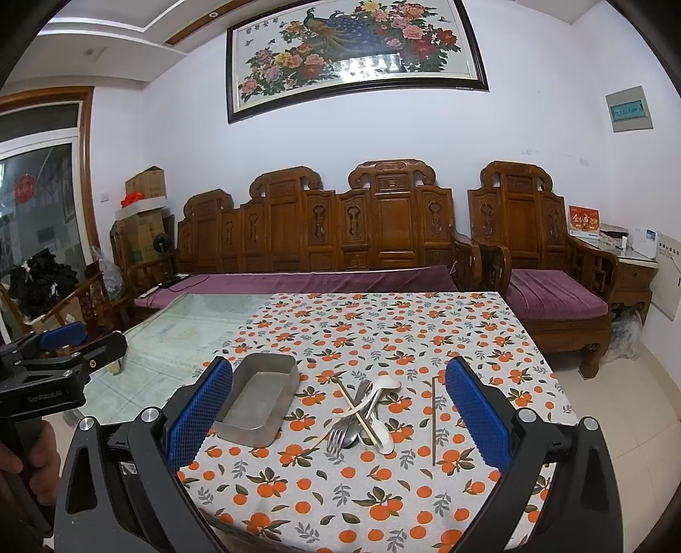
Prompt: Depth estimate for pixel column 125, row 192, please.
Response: 1.78 m

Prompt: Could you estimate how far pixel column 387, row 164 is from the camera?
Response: 1.43 m

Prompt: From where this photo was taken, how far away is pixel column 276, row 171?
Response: 1.61 m

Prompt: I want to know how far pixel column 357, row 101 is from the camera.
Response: 1.34 m

